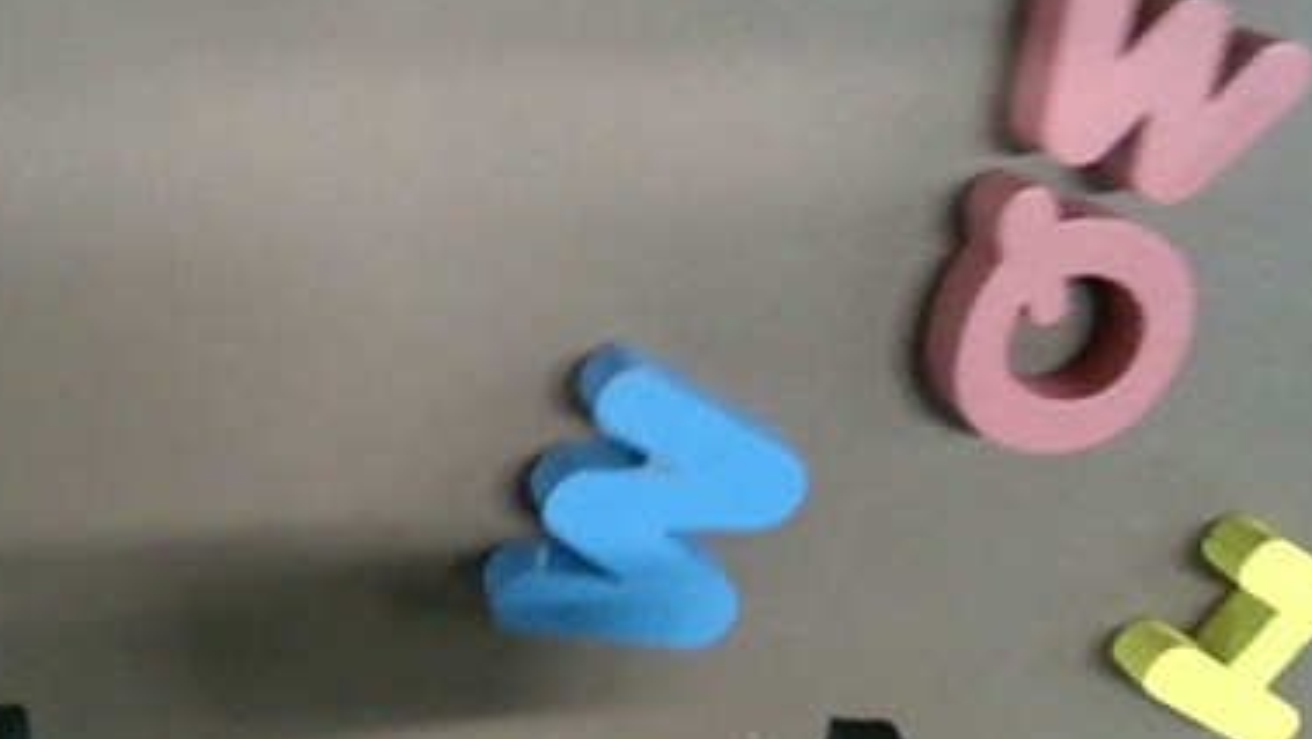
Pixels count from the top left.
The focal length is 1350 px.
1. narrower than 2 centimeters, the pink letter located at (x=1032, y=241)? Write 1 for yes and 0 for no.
0
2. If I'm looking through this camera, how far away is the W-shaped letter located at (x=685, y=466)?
Around 16.6 centimeters
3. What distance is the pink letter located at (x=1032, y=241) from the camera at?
Around 16.3 centimeters
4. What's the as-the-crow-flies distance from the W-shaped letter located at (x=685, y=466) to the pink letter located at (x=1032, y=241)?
Around 5.0 centimeters
